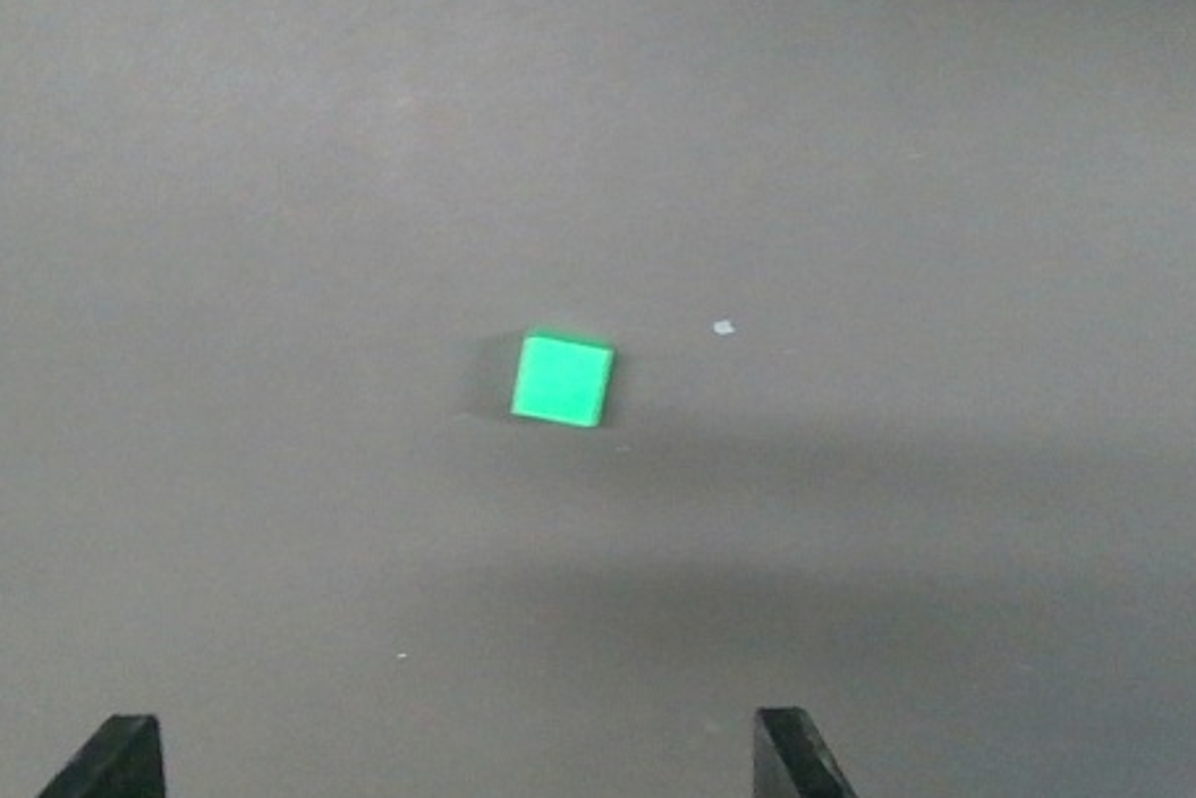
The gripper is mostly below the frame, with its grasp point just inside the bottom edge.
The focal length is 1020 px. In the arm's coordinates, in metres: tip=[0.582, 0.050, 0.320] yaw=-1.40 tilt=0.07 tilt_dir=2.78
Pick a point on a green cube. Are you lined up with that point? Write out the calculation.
Green cube: pixel (561, 385)
Spot straight below the gripper: (530, 424)
Error right in the picture: about 0.015 m
Error up in the picture: about 0.022 m
Picture right, in the arm's axes = (cos(yaw), sin(yaw)) = (cos(-1.40), sin(-1.40)) = (0.170, -0.985)
Picture up, in the arm's axes = (-sin(yaw), cos(yaw)) = (0.985, 0.170)
Move = error right * picture right + error up * picture up = 0.015 * (0.170, -0.985) + 0.022 * (0.985, 0.170) = (0.024, -0.011) m
Goal = tip + move = (0.582, 0.050) + (0.024, -0.011) = (0.606, 0.039) m
Distance to move = sqrt(0.024^2 + (-0.011)^2) = 0.026 m
Lined up (within 0.02 m)? 0.026 >= 0.02, so no
